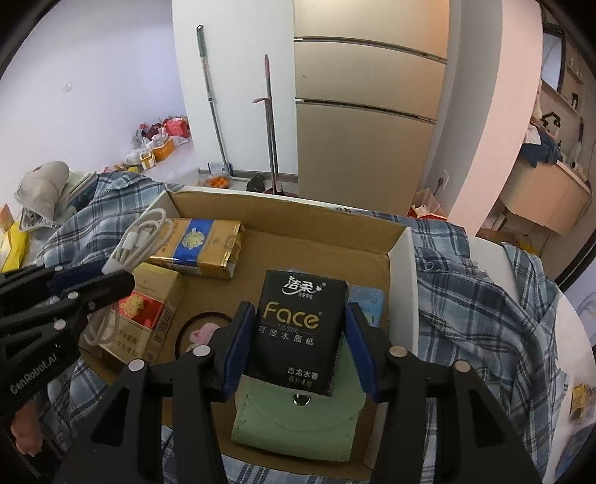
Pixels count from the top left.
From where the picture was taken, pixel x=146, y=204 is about 258 mm away.
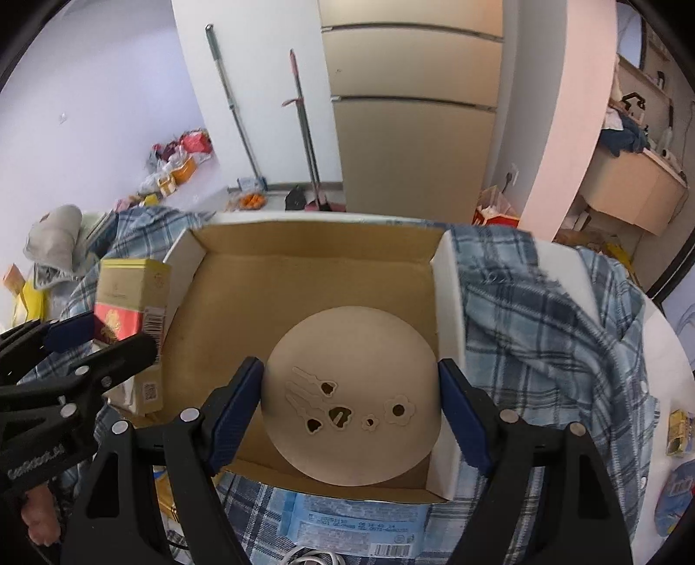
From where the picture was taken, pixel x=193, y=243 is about 231 mm away.
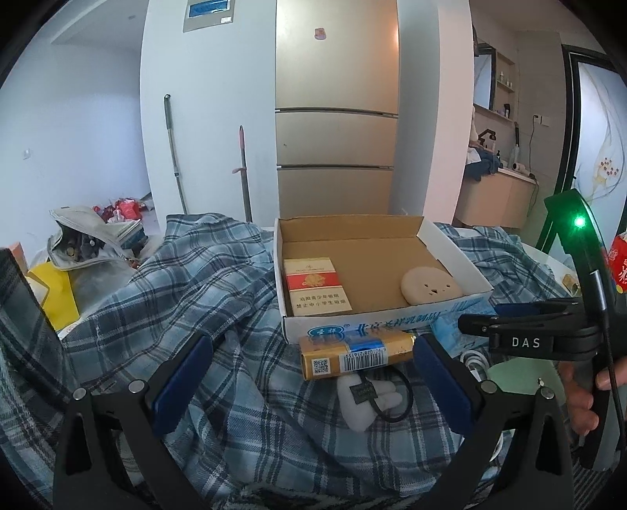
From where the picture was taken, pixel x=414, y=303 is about 242 mm away.
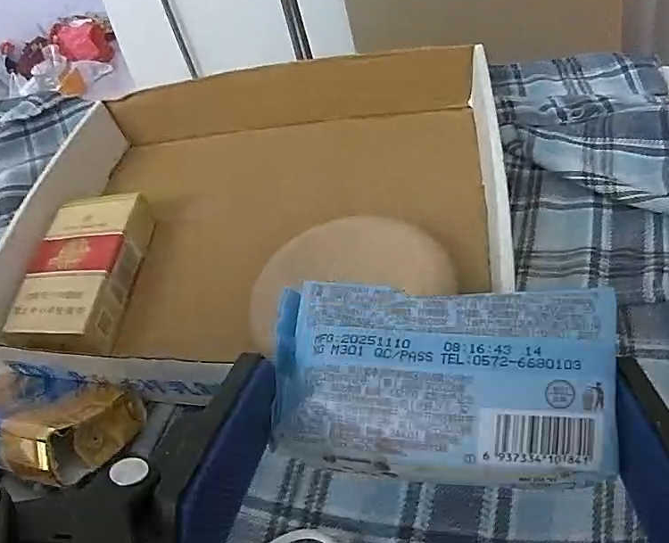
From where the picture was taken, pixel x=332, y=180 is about 271 mm away.
